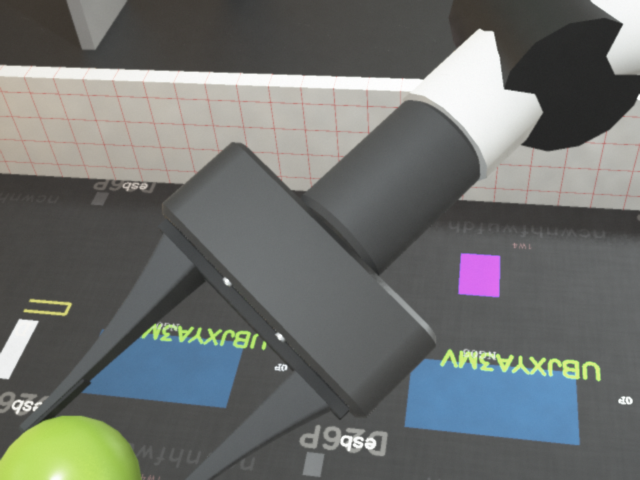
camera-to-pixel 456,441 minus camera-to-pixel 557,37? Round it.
approximately 34 cm

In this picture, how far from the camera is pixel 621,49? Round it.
approximately 36 cm

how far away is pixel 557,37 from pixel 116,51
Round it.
approximately 236 cm

